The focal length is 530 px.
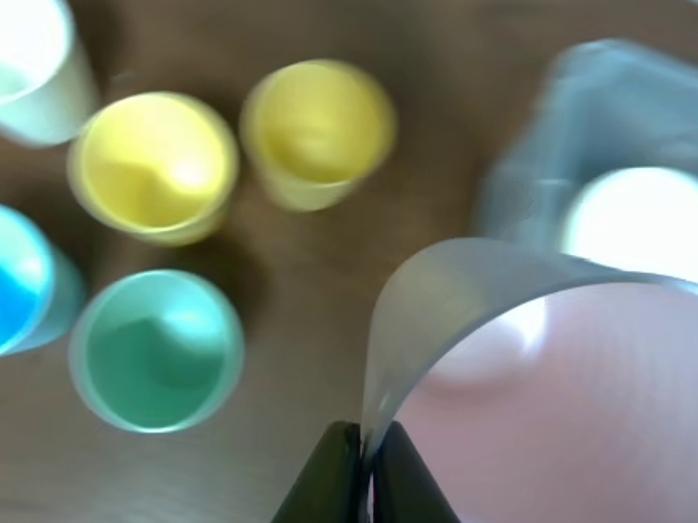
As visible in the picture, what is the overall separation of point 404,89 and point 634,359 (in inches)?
12.32

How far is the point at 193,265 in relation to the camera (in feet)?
1.15

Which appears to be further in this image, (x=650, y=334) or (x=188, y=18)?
(x=188, y=18)

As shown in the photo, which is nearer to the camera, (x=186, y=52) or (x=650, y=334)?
(x=650, y=334)

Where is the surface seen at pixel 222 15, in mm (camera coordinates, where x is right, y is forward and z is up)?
(-94, 388, 183)

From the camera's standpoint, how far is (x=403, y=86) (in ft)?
1.32

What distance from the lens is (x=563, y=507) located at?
12.7cm

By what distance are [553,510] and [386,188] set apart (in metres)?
0.28

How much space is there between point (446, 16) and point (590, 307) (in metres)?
0.34

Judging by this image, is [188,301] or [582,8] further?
[582,8]

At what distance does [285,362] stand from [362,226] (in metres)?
0.11

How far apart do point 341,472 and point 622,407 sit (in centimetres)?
9.3

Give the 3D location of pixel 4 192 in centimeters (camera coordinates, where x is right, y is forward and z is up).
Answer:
(-22.4, 34.0, 4.5)

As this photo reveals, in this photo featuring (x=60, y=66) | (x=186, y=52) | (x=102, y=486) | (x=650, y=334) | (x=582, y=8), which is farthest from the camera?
(x=582, y=8)

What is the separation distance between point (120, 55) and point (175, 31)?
0.140ft

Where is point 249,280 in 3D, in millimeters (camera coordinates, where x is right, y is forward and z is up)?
(-67, 355, -13)

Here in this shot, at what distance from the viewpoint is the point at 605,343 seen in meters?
0.14

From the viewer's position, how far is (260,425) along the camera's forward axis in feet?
1.11

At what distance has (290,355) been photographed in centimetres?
35.0

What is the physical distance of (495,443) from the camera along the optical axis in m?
0.15

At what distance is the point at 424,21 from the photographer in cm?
41.5

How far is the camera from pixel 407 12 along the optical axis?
414 millimetres

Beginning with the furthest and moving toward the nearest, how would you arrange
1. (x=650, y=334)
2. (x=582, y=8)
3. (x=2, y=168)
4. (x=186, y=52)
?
(x=582, y=8)
(x=186, y=52)
(x=2, y=168)
(x=650, y=334)
